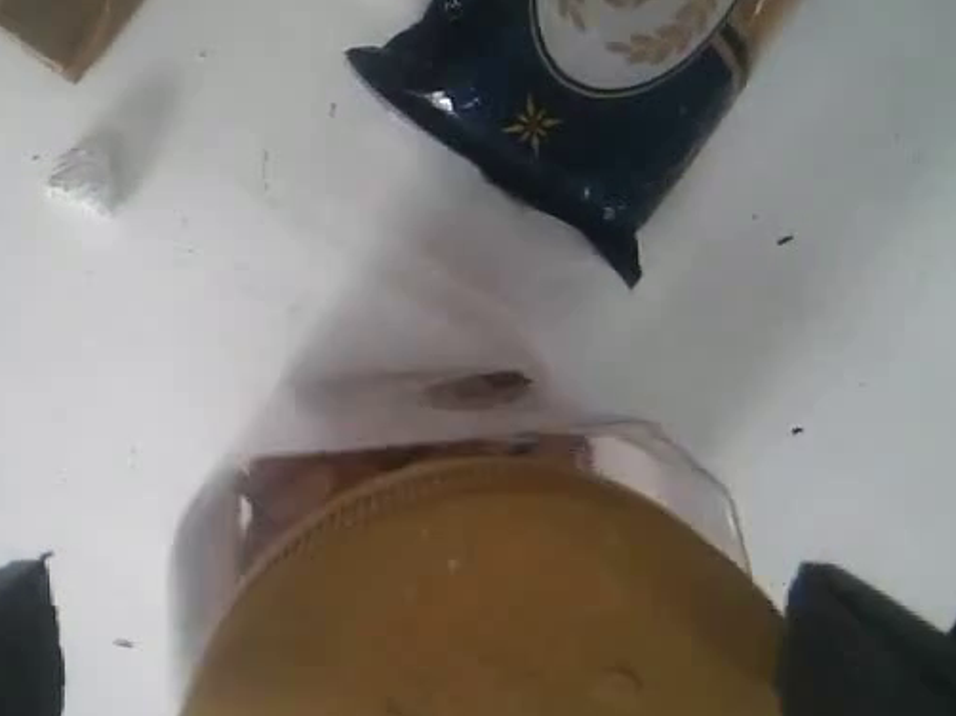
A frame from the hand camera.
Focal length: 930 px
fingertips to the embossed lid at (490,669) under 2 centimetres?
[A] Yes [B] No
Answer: [A] Yes
